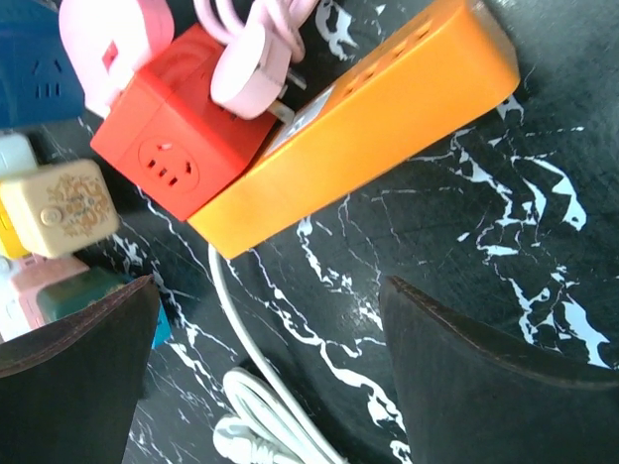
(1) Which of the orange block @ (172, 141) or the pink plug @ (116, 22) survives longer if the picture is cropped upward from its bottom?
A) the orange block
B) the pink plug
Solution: B
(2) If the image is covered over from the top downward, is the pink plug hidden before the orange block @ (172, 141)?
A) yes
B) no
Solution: A
